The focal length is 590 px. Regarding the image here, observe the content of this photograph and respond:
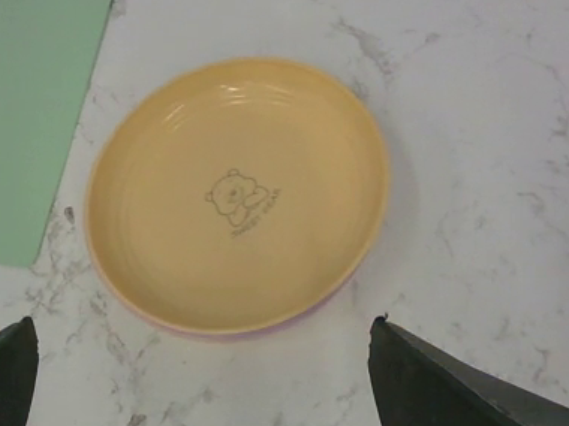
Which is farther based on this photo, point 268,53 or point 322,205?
point 268,53

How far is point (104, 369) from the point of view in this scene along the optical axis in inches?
15.06

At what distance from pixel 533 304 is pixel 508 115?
142mm

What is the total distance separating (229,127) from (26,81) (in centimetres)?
18.3

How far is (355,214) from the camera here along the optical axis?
0.411 m

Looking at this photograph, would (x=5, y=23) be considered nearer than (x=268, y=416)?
No

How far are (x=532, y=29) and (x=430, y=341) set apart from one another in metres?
0.262

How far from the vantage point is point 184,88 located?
430 millimetres

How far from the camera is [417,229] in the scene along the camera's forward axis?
42.2cm

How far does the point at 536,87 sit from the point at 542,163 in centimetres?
6.3

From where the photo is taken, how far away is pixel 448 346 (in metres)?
0.390

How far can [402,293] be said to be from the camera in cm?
40.4

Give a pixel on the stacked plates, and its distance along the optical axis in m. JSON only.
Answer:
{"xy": [240, 195], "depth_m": 0.424}

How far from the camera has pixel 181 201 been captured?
0.422 m

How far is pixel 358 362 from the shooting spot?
0.386 metres

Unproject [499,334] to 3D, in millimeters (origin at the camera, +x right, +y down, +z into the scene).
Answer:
(138, 79, 394)

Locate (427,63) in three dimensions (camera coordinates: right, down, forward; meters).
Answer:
(0.108, -0.114, 0.476)
